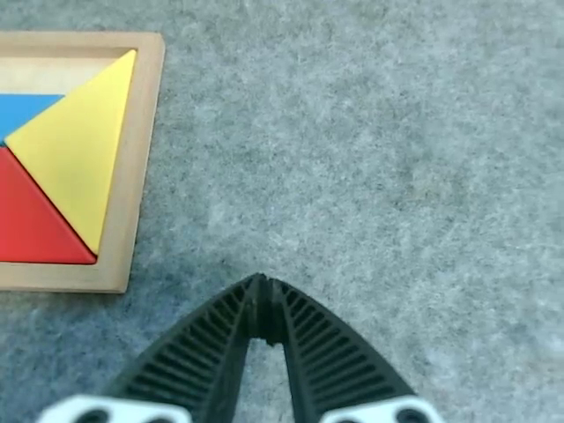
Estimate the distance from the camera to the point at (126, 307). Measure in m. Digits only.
0.153
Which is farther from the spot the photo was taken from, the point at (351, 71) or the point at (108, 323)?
point at (351, 71)
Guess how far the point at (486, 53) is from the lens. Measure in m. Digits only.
0.189
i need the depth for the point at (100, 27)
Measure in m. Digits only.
0.199
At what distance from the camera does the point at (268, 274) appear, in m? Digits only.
0.156
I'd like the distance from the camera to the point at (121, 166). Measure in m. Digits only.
0.164
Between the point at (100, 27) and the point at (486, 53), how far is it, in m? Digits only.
0.188
